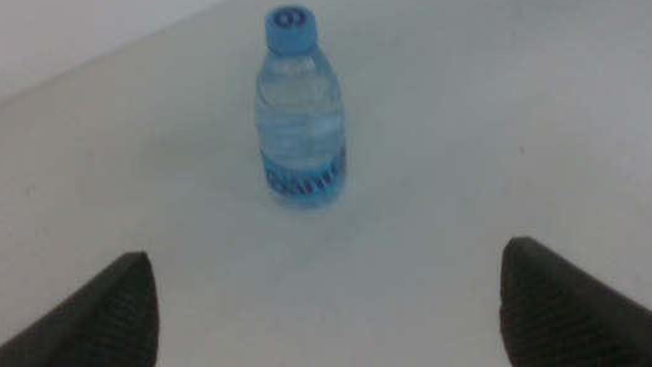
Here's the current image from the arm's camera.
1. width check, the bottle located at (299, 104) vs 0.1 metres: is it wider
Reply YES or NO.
NO.
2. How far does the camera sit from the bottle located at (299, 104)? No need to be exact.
Approx. 13 inches.
